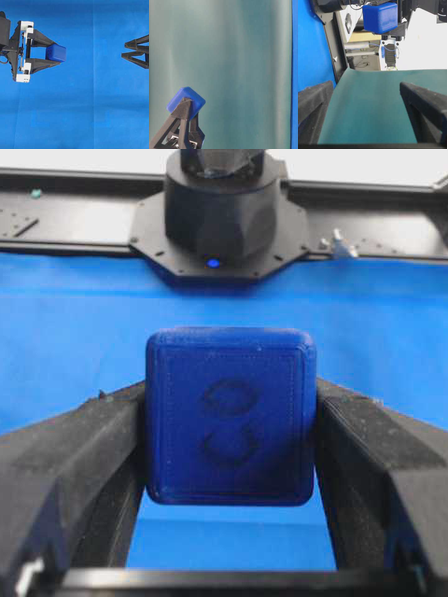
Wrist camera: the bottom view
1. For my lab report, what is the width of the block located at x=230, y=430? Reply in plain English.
3.9 cm
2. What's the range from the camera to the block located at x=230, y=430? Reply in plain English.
Its depth is about 13.6 cm.
